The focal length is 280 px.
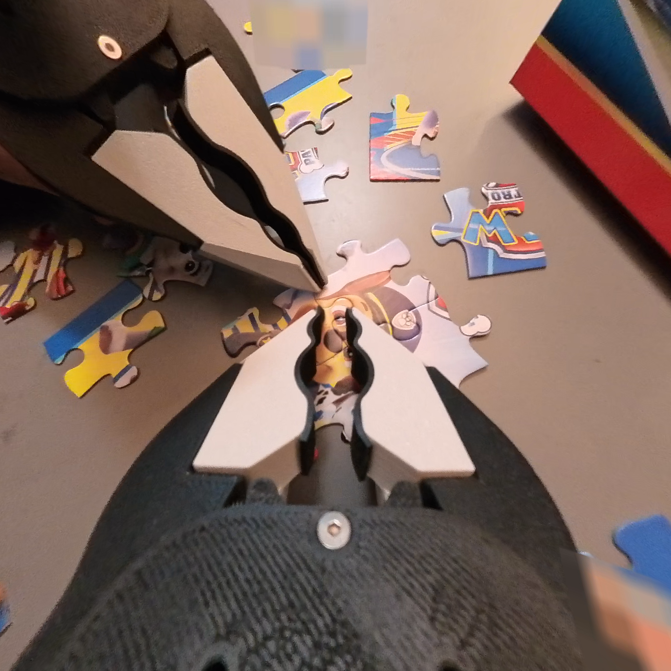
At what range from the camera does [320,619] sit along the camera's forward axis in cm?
4.0

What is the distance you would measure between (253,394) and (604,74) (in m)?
0.225

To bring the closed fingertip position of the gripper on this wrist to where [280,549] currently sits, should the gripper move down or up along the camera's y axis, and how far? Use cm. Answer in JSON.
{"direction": "down", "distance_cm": 5.0}

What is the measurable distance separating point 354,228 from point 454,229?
5.9cm

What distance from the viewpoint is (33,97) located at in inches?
3.21

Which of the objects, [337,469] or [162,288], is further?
[162,288]

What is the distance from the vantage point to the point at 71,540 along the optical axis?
13.5cm

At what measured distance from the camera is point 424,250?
166mm

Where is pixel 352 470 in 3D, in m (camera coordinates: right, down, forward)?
(0.008, 0.065, 0.136)

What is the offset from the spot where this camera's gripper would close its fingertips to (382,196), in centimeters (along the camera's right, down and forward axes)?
(2.9, -7.3, 2.5)

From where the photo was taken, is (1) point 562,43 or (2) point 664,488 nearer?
(2) point 664,488

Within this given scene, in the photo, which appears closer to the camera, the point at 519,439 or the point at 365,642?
the point at 365,642

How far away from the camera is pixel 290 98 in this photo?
0.204 meters

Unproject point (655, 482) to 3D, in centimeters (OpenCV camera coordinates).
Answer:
(14.3, 6.6, 12.6)

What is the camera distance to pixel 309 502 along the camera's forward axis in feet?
0.438

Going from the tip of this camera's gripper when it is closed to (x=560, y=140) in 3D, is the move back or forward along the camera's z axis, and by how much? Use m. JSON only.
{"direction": "forward", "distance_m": 0.027}

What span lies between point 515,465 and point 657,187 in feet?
0.563

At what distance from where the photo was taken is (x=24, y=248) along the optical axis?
18.3 cm

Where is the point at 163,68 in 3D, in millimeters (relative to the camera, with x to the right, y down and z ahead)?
(-62, -97, 102)

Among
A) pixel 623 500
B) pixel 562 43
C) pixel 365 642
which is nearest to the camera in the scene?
pixel 365 642

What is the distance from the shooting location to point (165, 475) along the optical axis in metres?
0.062

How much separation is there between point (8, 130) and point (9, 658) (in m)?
0.212

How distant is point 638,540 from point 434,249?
0.162 metres

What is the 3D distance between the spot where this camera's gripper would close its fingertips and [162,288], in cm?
10.6

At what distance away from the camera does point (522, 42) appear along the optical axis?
0.670 feet

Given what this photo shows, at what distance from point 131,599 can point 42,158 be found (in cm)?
11.9

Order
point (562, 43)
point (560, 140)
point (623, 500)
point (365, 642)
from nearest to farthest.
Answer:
point (365, 642) → point (623, 500) → point (562, 43) → point (560, 140)
